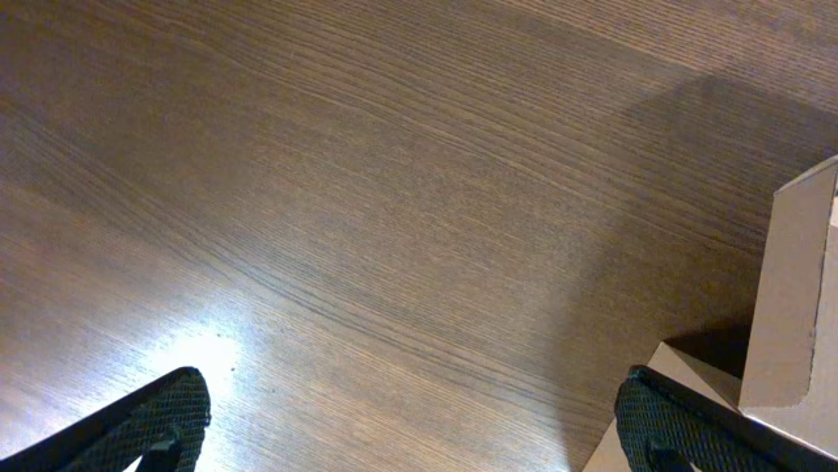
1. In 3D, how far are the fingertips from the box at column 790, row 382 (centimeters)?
19.2
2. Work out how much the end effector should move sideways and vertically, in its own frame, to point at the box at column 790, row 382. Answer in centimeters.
right 16.6 / down 6.8
